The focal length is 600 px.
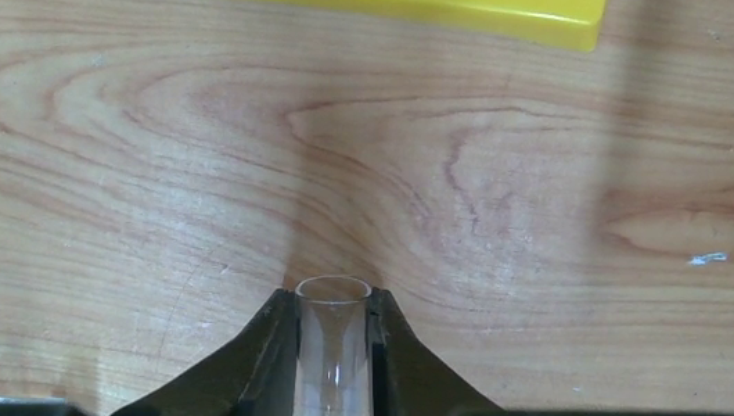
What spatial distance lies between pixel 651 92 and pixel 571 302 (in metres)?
0.06

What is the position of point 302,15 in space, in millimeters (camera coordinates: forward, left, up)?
(136, 15, 43)

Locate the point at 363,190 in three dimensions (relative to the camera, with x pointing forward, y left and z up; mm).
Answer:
(146, 1, 4)

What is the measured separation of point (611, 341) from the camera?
0.16 metres

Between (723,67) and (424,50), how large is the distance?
0.07m

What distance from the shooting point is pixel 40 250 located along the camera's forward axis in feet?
0.48

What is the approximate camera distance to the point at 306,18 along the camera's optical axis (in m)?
0.14

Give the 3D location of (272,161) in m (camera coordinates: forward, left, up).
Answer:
(0.144, 0.023, 0.011)

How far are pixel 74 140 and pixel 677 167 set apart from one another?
14.6 centimetres

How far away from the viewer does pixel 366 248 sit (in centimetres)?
14.9

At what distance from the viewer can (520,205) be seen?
0.483ft

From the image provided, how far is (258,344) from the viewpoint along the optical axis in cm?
10.3

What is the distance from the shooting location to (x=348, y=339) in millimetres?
151

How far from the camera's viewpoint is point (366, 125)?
0.467 feet

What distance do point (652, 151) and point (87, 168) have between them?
0.14 m

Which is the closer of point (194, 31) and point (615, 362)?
point (194, 31)

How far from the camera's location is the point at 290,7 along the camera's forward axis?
5.35 inches

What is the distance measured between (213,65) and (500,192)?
2.93 inches

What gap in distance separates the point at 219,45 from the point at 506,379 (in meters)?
0.11
